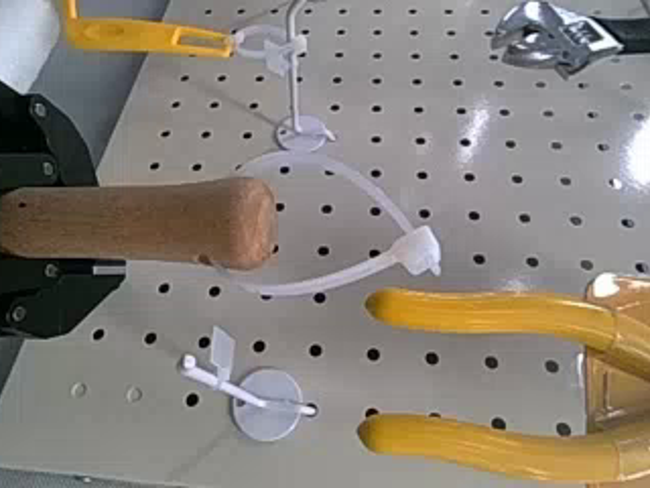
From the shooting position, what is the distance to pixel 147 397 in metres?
0.21

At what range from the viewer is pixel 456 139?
0.29 meters

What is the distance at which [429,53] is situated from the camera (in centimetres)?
33.8

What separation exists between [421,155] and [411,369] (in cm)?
13.9

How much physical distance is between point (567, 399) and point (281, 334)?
0.461 feet

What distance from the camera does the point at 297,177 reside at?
27.9 centimetres

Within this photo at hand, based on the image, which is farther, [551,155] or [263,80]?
[263,80]

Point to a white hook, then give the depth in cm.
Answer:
(265,405), 20.4 cm

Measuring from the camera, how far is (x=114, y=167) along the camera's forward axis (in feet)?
0.94

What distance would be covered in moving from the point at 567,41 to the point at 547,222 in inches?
3.86

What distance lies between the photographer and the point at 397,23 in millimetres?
358

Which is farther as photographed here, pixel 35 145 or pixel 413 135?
pixel 413 135

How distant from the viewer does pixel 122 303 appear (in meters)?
0.24

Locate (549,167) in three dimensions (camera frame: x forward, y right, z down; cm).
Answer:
(28.1, 14.0, -4.8)

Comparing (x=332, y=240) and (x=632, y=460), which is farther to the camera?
(x=332, y=240)

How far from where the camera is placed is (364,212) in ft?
0.87

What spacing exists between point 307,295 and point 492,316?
0.12m

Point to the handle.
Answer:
(126, 220)

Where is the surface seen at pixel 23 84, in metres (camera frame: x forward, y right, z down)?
(0.239, -0.170, -0.090)
